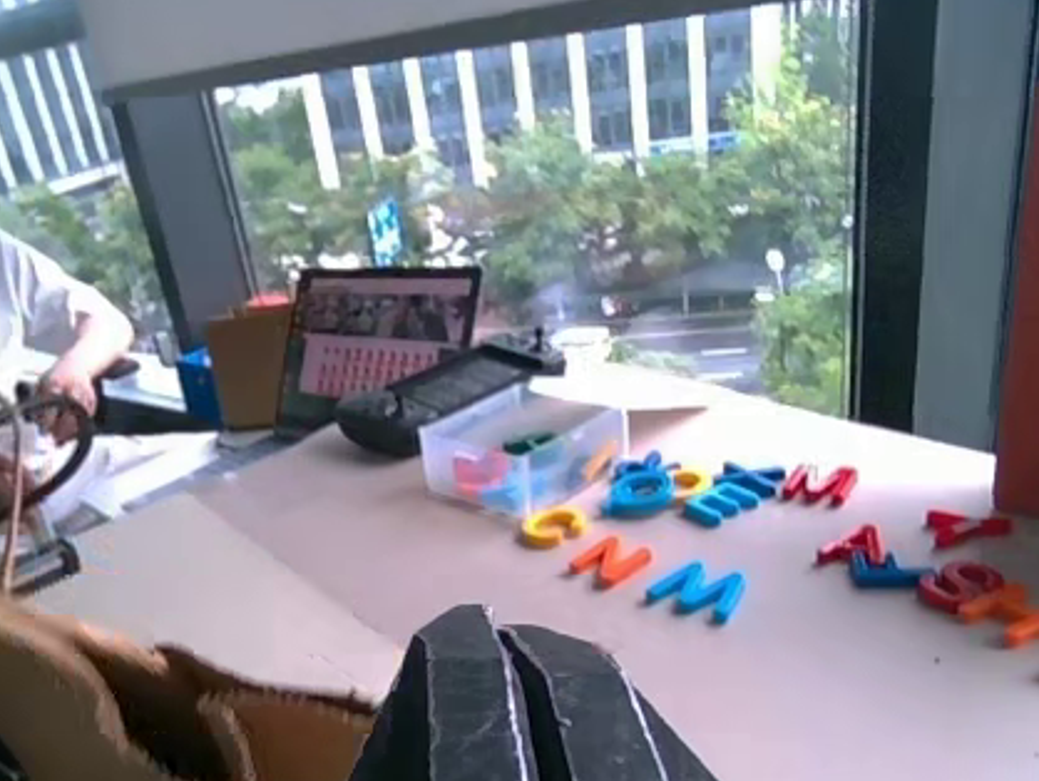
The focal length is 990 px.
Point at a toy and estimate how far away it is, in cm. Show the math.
Position in the image: (558, 523)
Endpoints: (520, 538), (582, 518)
Apparent size = sqrt((582 - 520)^2 + (538 - 518)^2) = 65 px
Real size ≈ 4.4 cm
Depth = focal length * real size / apparent size = 990 * 4.4 / 65 = 67.0 cm
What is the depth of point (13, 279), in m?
1.184
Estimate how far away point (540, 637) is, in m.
0.084
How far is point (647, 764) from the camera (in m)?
0.069
